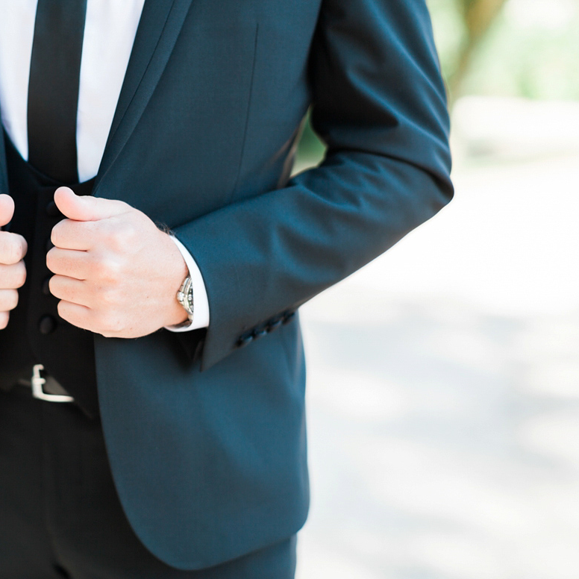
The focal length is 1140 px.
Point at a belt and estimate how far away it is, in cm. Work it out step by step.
Position in the image: (45, 386)
Endpoints: (20, 378), (72, 402)
Size in the image = sqrt((72 - 20)^2 + (402 - 378)^2) = 57 px
Real size: about 4.7 cm
Depth = focal length * real size / size in the image = 1140 * 4.7 / 57 = 94.0 cm
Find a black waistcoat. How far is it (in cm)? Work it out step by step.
Position in the image: (38, 301)
Endpoints: (6, 137), (89, 413)
Size in the image = sqrt((89 - 6)^2 + (413 - 137)^2) = 288 px
Real size: about 23.9 cm
Depth = focal length * real size / size in the image = 1140 * 23.9 / 288 = 94.6 cm
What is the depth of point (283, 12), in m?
0.906
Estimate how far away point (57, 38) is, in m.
0.926
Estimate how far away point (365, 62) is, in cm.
91.1
